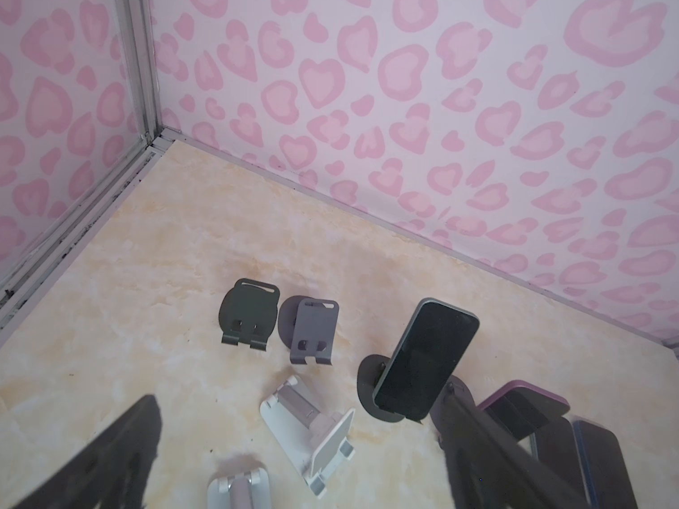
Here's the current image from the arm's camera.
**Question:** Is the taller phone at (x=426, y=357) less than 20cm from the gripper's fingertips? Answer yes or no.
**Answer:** No

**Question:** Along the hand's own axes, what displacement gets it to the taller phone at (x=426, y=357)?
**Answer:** 14.8cm to the right, 17.8cm down and 19.0cm forward

